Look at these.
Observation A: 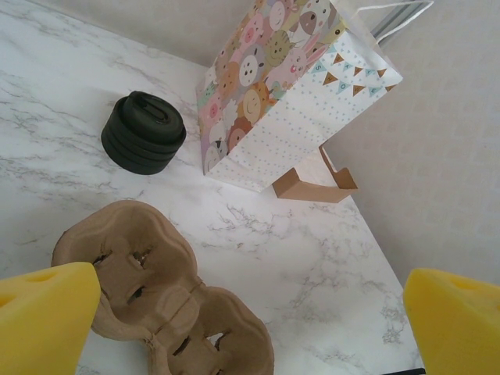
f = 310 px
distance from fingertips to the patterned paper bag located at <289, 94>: 29.5 cm
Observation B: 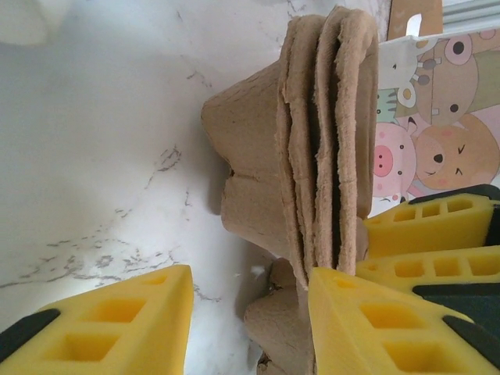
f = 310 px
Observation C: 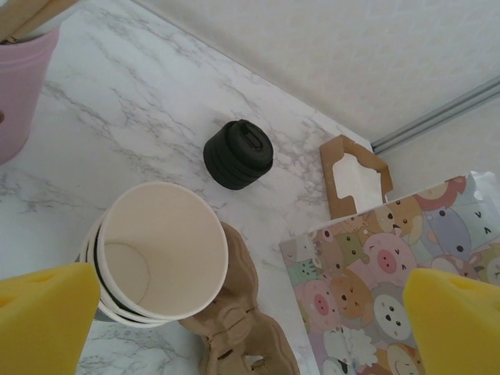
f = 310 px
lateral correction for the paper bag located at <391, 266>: 15.5 cm right
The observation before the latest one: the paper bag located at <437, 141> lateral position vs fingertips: 14.9 cm right
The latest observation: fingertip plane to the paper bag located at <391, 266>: 18.8 cm
